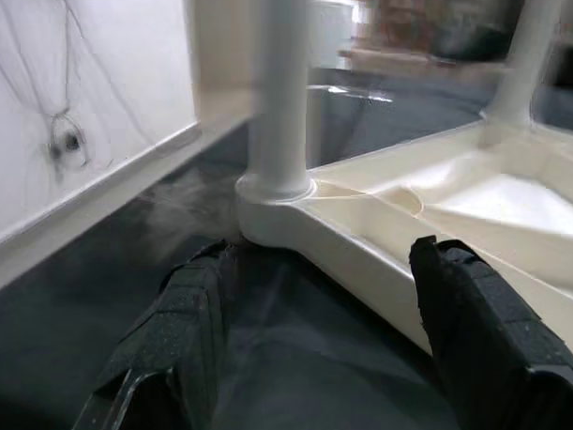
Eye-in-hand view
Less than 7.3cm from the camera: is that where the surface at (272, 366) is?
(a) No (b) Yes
a
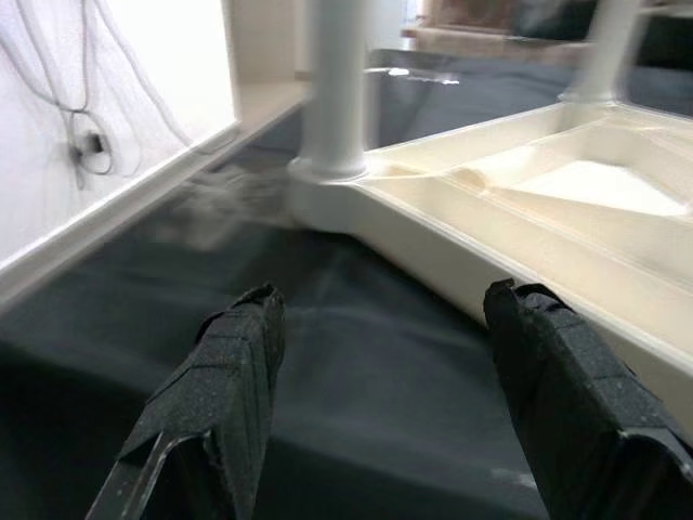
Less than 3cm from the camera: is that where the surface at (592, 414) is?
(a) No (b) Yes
a
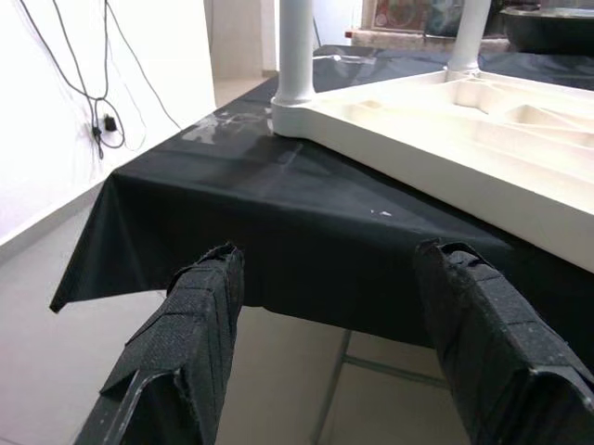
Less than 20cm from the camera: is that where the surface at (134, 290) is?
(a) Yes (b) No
b
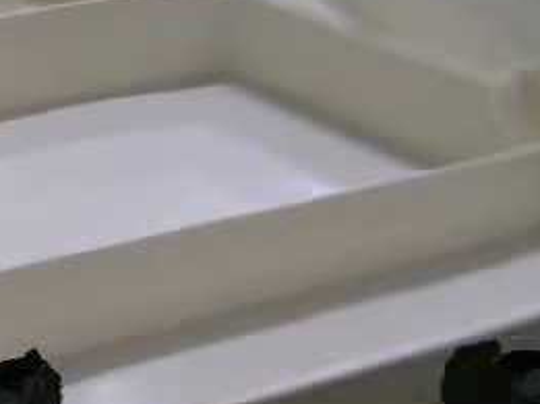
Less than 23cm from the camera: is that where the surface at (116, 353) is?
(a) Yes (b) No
a
